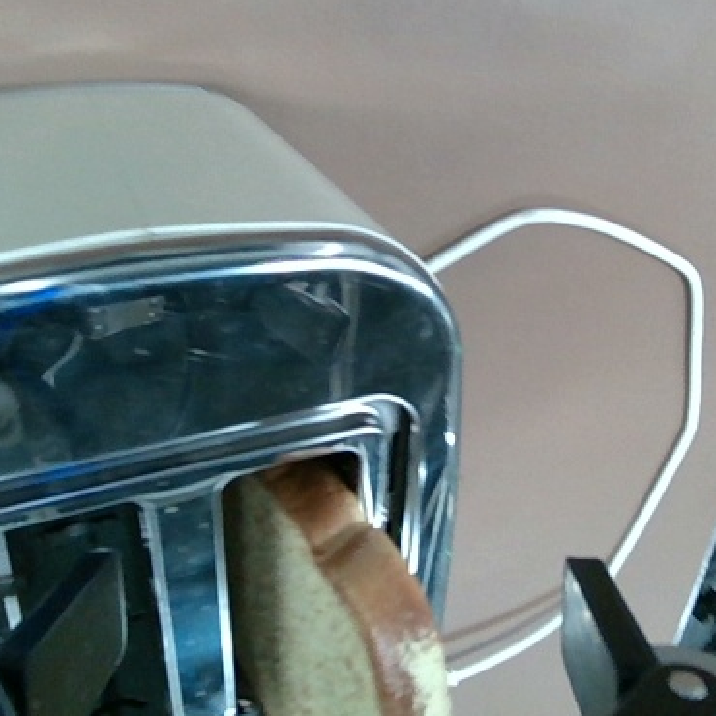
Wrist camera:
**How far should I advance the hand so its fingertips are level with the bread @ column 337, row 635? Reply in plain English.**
Counting only the direction the gripper points, the bread @ column 337, row 635 is ahead of the jaw tips by 1.4 cm.

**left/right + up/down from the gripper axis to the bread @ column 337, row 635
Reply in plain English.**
The sideways and vertical offset from the gripper's axis to the bread @ column 337, row 635 is 0.4 cm left and 2.3 cm down.

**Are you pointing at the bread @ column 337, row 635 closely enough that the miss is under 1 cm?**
no

